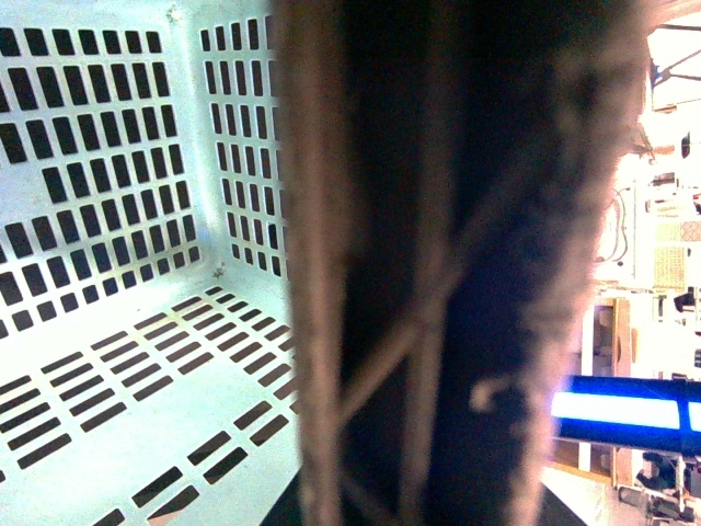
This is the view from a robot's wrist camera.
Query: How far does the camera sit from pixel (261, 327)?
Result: 12.4in
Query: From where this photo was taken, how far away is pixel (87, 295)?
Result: 11.4in
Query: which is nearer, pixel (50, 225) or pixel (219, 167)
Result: pixel (50, 225)
